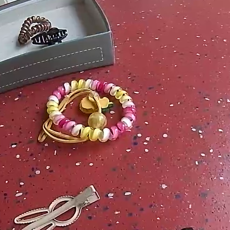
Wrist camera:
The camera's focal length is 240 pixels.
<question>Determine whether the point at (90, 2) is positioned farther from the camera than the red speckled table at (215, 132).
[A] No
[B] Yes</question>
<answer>[B]</answer>
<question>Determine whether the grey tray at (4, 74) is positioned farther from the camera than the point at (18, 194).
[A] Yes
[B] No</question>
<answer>[A]</answer>
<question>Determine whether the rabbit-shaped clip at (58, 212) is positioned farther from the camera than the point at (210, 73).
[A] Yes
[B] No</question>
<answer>[B]</answer>
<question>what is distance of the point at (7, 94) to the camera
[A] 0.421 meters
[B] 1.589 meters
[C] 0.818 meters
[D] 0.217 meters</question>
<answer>[D]</answer>
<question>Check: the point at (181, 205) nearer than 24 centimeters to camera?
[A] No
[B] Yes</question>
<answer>[B]</answer>
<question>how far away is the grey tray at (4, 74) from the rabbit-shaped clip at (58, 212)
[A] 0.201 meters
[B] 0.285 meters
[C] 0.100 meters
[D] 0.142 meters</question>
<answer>[D]</answer>
